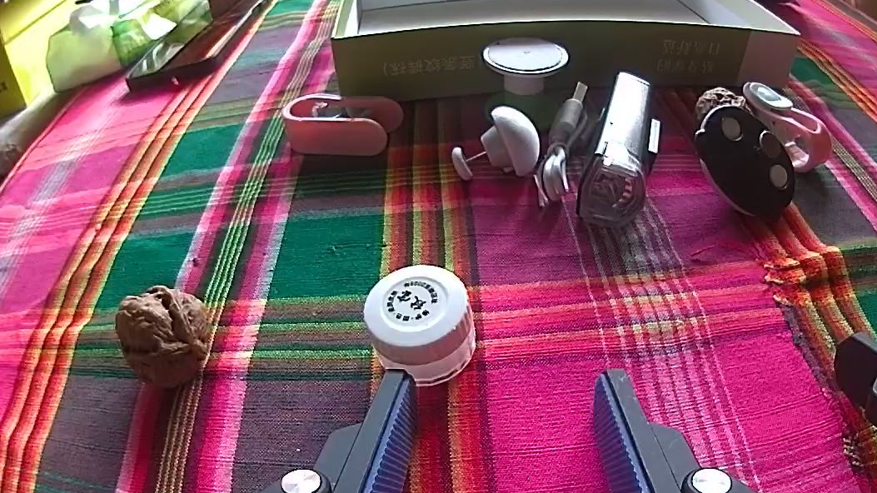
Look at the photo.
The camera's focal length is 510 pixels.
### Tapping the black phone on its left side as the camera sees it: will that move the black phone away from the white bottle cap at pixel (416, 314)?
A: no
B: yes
A

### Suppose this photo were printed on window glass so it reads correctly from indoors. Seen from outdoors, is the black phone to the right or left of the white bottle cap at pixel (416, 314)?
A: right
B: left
A

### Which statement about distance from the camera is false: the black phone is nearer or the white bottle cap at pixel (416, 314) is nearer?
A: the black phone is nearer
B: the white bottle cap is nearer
A

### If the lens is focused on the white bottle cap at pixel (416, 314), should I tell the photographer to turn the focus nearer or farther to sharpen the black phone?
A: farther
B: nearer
A

